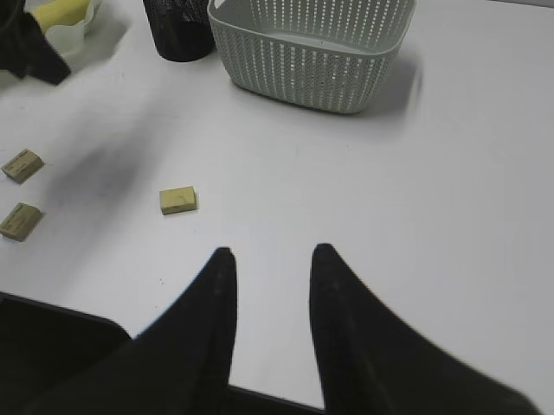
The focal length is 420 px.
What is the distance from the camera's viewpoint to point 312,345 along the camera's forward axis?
32.0 cm

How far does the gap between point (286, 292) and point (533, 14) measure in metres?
0.513

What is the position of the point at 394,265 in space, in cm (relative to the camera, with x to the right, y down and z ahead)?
(9.7, 6.2, 35.8)

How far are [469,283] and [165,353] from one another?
0.332 meters

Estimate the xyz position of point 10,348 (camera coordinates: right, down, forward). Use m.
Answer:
(-0.203, 0.119, 0.324)

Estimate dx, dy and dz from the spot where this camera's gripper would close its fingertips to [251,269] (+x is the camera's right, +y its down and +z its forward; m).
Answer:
(-0.022, 0.040, 0.236)

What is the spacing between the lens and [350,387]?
74mm

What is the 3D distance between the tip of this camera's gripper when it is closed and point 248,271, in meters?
0.240

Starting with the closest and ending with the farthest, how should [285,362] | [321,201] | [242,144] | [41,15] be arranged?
[285,362], [321,201], [242,144], [41,15]

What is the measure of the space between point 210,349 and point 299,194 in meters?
0.330

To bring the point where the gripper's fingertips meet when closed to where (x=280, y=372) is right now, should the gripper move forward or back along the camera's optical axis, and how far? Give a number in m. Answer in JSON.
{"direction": "forward", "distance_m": 0.188}

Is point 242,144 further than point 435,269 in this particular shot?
Yes

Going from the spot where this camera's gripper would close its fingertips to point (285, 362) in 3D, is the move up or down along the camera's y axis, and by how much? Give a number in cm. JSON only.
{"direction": "down", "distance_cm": 10.0}

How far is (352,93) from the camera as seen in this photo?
1.413 feet

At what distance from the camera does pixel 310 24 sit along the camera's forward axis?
1.726 ft

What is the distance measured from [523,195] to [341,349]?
0.384 m

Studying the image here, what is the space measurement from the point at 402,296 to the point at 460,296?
0.046 metres

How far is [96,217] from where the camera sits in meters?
0.390

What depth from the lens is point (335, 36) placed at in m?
0.526

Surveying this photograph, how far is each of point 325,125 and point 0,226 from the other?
321 millimetres

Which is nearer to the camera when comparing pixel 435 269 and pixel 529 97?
pixel 435 269

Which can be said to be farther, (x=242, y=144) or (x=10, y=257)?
(x=242, y=144)

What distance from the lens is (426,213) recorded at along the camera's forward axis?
389 millimetres

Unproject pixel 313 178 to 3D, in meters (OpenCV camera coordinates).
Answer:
(0.034, -0.013, 0.414)

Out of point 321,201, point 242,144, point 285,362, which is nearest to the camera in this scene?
point 285,362

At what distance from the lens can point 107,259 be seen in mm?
365

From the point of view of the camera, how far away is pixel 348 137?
44.6 cm
